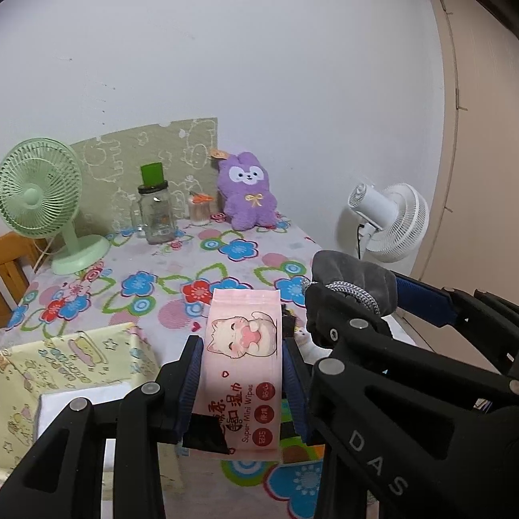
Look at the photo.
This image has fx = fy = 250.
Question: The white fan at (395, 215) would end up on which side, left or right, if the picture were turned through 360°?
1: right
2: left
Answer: 1

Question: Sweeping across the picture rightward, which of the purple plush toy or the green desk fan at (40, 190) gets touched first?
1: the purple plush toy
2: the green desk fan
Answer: 2

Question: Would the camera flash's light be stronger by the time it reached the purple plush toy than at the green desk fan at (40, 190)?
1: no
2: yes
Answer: 1

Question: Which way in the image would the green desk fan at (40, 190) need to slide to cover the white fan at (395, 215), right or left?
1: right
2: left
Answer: 1

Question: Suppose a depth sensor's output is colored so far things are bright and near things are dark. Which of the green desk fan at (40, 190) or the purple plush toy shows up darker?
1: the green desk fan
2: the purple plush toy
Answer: 1

